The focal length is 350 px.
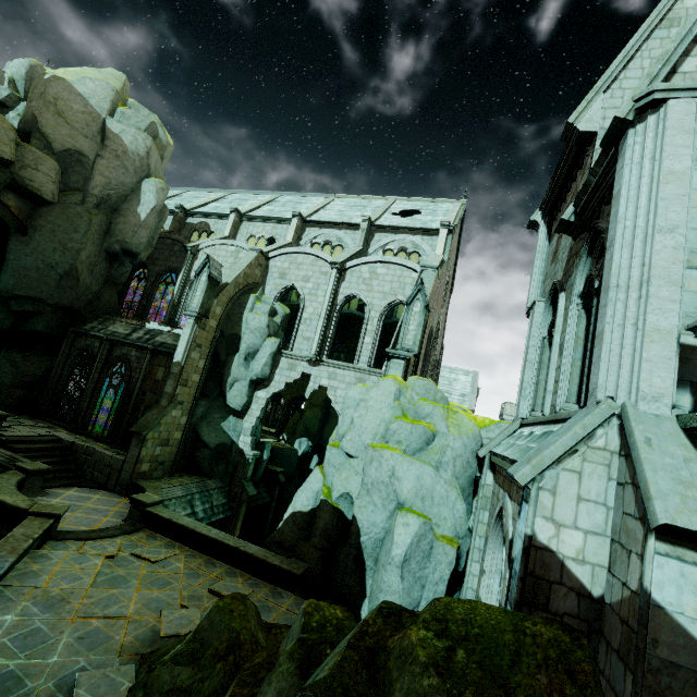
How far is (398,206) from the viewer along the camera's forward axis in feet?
100

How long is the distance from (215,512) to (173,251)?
1935 centimetres

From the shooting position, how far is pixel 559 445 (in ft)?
17.0

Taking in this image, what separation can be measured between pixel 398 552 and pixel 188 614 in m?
5.99

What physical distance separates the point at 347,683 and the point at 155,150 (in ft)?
99.0

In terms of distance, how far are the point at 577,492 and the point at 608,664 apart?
197 cm

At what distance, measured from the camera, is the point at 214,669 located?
5.90 metres

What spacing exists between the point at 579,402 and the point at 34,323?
27.8 meters

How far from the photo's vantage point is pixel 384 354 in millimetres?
37219

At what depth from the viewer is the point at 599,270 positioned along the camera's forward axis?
299 inches

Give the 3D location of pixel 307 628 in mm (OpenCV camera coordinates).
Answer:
(-640, 4397, 5465)

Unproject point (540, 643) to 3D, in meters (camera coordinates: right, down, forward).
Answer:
(2.06, 3.15, 3.73)

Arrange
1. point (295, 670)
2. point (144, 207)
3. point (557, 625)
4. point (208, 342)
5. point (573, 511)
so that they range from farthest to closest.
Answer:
point (144, 207)
point (208, 342)
point (573, 511)
point (295, 670)
point (557, 625)

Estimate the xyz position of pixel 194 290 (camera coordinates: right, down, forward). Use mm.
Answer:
(-8678, -3281, 19625)

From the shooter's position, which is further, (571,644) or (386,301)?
(386,301)

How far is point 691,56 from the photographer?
6207 mm

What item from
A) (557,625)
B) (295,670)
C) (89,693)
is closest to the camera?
(557,625)

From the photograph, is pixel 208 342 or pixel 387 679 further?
pixel 208 342

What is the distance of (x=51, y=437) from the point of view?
59.9ft

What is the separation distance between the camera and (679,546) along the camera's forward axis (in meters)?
3.91

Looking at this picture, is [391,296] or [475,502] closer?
[475,502]

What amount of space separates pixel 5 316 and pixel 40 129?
37.0 ft

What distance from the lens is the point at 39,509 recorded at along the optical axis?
1178 cm
